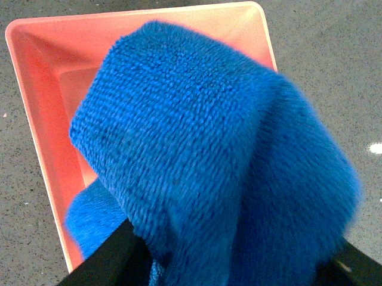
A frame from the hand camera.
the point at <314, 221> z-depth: 7.0 centimetres
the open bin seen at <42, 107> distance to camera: 22.4 centimetres
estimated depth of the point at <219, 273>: 7.2 centimetres
